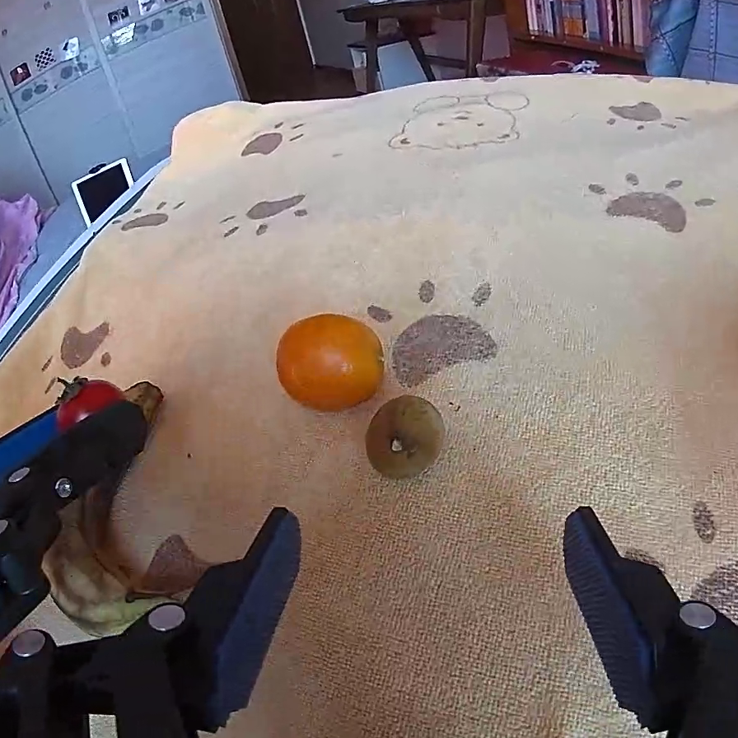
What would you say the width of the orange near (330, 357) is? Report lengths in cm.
4.1
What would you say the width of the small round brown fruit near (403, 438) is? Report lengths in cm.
2.5
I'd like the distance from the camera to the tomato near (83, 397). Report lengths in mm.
136
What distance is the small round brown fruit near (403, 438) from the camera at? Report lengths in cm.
16.5
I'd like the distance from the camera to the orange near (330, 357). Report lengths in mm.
184
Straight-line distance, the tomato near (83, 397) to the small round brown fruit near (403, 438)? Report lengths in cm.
10.7
